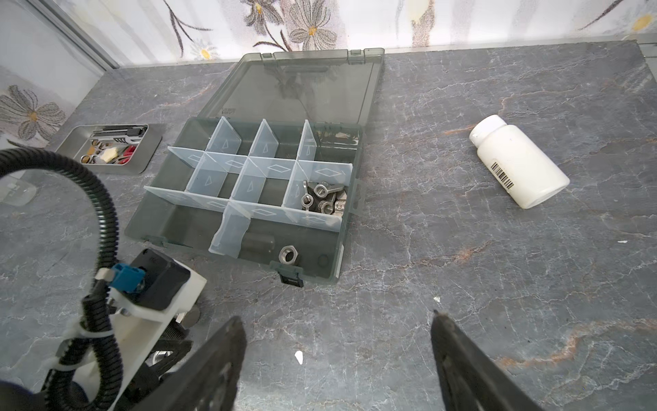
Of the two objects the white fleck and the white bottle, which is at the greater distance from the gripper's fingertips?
the white bottle
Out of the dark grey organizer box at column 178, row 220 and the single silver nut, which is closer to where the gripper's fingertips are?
the single silver nut
